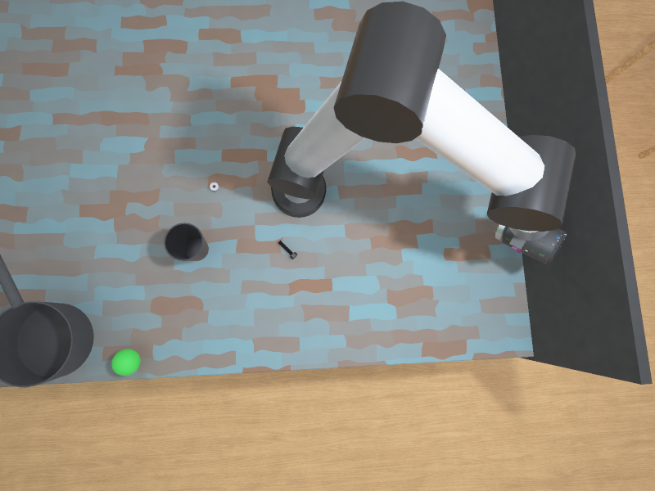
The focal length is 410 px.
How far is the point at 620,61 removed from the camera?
6.342 ft

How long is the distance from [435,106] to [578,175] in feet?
1.750

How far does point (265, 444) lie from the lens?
5.121 feet

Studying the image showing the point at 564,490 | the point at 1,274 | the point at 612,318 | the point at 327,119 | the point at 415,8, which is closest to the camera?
the point at 415,8

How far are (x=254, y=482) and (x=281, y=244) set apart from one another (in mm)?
1057

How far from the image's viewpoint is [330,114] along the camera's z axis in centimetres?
54.3

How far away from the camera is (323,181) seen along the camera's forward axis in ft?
3.262

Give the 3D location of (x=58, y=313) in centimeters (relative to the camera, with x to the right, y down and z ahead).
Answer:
(-60.8, 15.4, 93.1)

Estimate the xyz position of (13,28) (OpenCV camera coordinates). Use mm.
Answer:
(-783, -542, 1028)

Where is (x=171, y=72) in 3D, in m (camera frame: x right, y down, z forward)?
(-0.394, -0.438, 1.043)

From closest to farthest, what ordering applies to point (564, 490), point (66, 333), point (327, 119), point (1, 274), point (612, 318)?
point (327, 119) < point (612, 318) < point (1, 274) < point (66, 333) < point (564, 490)

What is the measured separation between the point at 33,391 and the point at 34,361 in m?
0.808

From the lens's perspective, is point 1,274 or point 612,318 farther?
point 1,274

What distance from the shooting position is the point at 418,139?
0.506 meters

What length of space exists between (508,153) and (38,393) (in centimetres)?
177.3

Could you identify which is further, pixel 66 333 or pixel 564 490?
pixel 564 490

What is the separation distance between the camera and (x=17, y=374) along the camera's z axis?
86.8cm

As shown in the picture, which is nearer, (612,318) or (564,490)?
(612,318)

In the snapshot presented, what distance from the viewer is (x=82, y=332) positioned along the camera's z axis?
2.900ft

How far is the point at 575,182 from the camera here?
83.6 centimetres

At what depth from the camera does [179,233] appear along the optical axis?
91.4cm

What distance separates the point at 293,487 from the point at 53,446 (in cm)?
89.0

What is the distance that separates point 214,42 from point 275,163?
0.493 meters
